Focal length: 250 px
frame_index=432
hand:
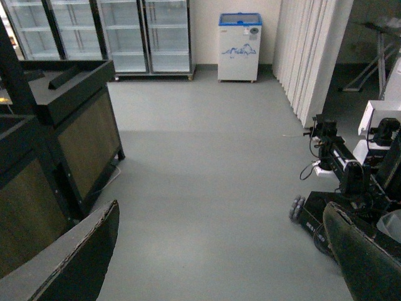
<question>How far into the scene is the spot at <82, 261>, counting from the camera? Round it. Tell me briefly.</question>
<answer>Measured from the camera, the spot at <82, 261> is 7cm away.</answer>
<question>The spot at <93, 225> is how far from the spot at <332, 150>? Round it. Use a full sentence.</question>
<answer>In the real scene, the spot at <332, 150> and the spot at <93, 225> are separated by 112cm, point to point.</answer>
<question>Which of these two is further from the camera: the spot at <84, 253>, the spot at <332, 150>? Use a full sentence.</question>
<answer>As for the spot at <84, 253> and the spot at <332, 150>, the farther away is the spot at <332, 150>.</answer>
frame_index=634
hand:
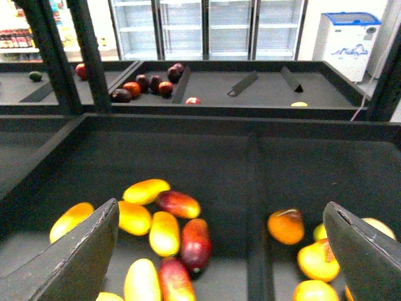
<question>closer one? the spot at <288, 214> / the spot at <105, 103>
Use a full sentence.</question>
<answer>Looking at the spot at <288, 214> and the spot at <105, 103>, what sits nearer the lens is the spot at <288, 214>.</answer>
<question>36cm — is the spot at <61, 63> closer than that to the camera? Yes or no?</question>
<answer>No.</answer>
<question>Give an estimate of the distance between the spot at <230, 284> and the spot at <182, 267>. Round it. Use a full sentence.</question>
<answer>The estimated distance from the spot at <182, 267> to the spot at <230, 284> is 10cm.</answer>
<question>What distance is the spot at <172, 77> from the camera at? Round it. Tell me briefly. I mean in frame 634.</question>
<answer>The spot at <172, 77> sits 146cm from the camera.</answer>
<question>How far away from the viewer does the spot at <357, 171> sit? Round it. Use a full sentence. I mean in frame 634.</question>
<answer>Relative to the camera, the spot at <357, 171> sits at a depth of 77cm.</answer>
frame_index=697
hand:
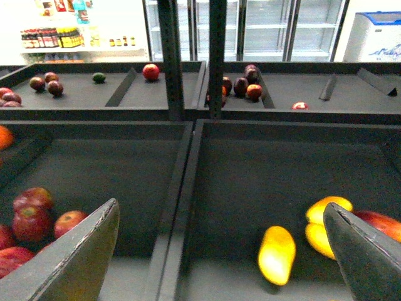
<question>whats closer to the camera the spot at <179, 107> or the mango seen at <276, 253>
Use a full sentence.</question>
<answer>From the camera's viewpoint, the closer of the spot at <179, 107> and the mango seen at <276, 253> is the mango seen at <276, 253>.</answer>
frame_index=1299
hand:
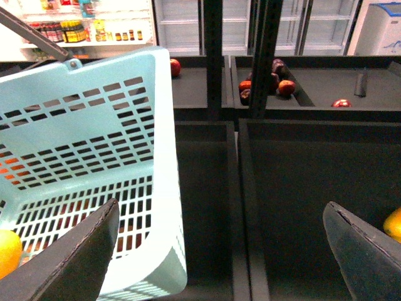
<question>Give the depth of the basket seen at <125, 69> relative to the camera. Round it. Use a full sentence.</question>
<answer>The basket seen at <125, 69> appears at a camera distance of 32cm.</answer>
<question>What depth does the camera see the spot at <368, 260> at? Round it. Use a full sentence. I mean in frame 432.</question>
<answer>Along the camera's viewing axis, the spot at <368, 260> is 8cm out.</answer>
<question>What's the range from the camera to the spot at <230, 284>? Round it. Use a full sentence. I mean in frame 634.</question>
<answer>In camera coordinates, the spot at <230, 284> has a depth of 49cm.</answer>
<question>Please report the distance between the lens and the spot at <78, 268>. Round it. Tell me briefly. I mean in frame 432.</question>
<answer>The spot at <78, 268> sits 7cm from the camera.</answer>
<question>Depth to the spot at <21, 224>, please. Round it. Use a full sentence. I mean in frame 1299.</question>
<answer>Seen from the camera, the spot at <21, 224> lies at a depth of 38cm.</answer>
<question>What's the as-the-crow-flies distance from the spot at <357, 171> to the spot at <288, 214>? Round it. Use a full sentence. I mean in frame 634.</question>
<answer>The Euclidean distance from the spot at <357, 171> to the spot at <288, 214> measures 37cm.</answer>
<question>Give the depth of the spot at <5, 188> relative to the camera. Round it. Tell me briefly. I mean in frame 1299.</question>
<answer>The spot at <5, 188> lies at roughly 39cm from the camera.</answer>
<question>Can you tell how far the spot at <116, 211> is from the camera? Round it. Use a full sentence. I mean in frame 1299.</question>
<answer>The z-distance from the camera to the spot at <116, 211> is 10cm.</answer>
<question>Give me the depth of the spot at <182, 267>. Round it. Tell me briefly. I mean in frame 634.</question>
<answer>Measured from the camera, the spot at <182, 267> is 47cm away.</answer>
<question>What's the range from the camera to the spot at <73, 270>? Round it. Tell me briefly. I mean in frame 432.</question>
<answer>The depth of the spot at <73, 270> is 7cm.</answer>
